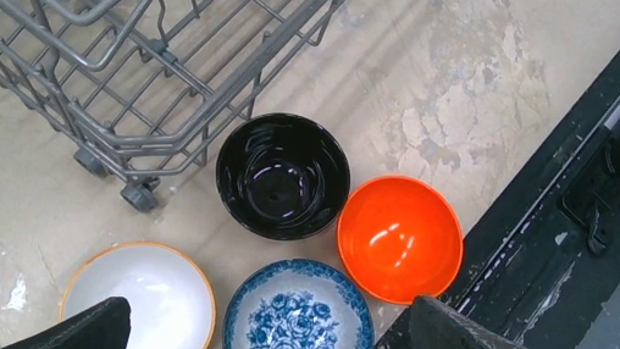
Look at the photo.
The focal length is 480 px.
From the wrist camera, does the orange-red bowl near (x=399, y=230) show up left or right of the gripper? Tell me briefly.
Confirmed: right.

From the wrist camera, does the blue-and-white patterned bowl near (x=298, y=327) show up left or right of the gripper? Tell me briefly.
Confirmed: right.

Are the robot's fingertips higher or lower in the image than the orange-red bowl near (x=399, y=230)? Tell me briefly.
The robot's fingertips are lower in the image.

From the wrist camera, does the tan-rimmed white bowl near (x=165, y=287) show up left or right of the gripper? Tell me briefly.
Confirmed: left.

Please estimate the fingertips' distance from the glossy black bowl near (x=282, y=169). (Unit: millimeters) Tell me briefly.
Around 300 mm, I'd say.

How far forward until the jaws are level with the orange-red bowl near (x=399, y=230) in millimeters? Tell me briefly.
Estimated 209 mm.

